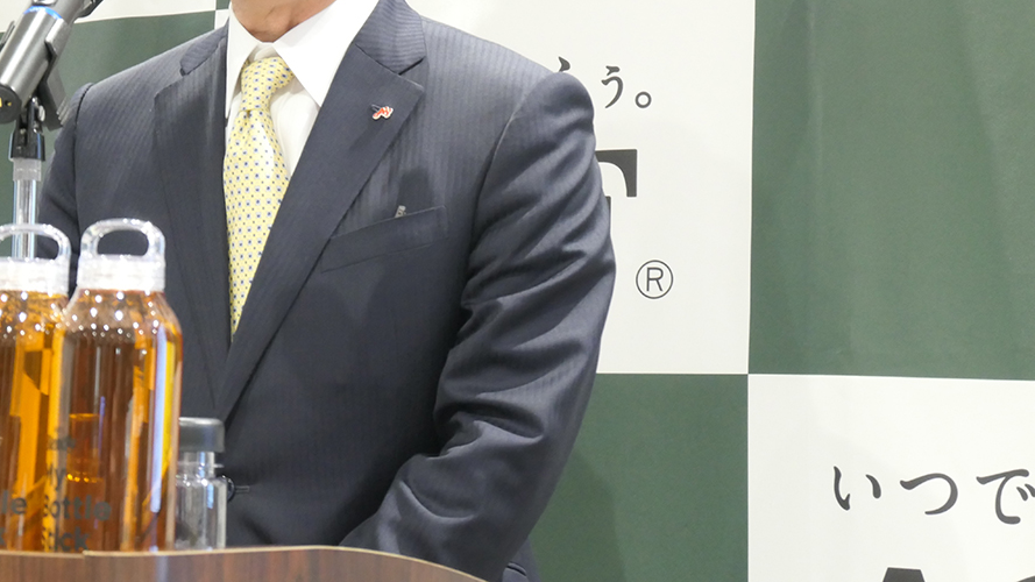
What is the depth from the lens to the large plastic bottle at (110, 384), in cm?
147.0
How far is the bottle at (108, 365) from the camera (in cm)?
147.0
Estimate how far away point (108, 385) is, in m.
1.432
